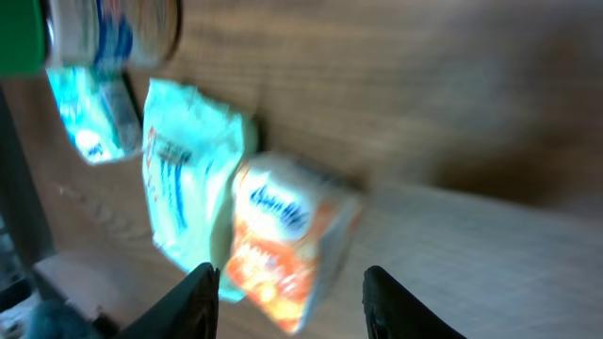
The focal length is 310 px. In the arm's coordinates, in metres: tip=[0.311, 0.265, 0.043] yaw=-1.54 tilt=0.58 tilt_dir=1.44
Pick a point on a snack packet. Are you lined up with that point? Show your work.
Snack packet: pixel (296, 208)
Going straight down, the gripper lands at: (361, 215)
Error right in the picture ≈ -0.017 m
Error up in the picture ≈ 0.010 m
Picture right, in the arm's axes = (cos(yaw), sin(yaw)) = (cos(-1.54), sin(-1.54)) = (0.031, -1.000)
Picture up, in the arm's axes = (-sin(yaw), cos(yaw)) = (1.000, 0.031)
Move = error right × picture right + error up × picture up = -0.017 × (0.031, -1.000) + 0.010 × (1.000, 0.031) = (0.009, 0.017) m
Goal = tip + move = (0.311, 0.265) + (0.009, 0.017) = (0.320, 0.282) m
Distance to move = √(0.009² + 0.017²) = 0.019 m
Lined up (within 0.02 m)? 0.019 < 0.02, so yes
